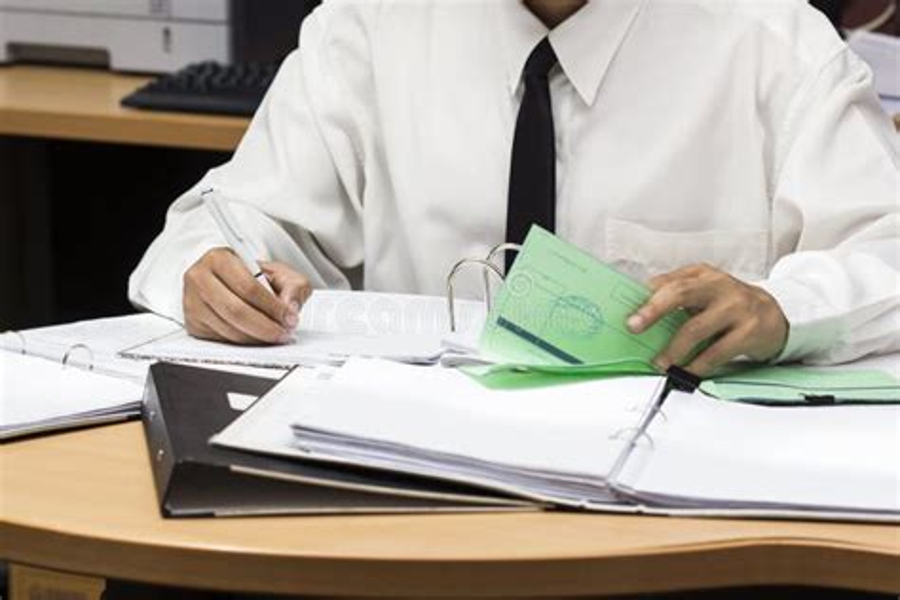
Not the pixel distance, the real one: how far is the black binder near column 257, row 473 from the pen near column 234, row 236 (centimetres)?
Roughly 48 cm
As seen in the photo, which lies farther from the camera: the papers in binder near column 340, row 333 or the black binder near column 257, row 473?
The papers in binder
Which is closer to where the photo was taken from, the computer keyboard near column 207, row 90 or the pen near column 234, row 236?
The pen
